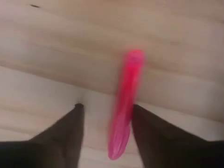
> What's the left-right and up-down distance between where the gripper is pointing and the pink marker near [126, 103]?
Approximately 0.011 m right and 0.008 m up.
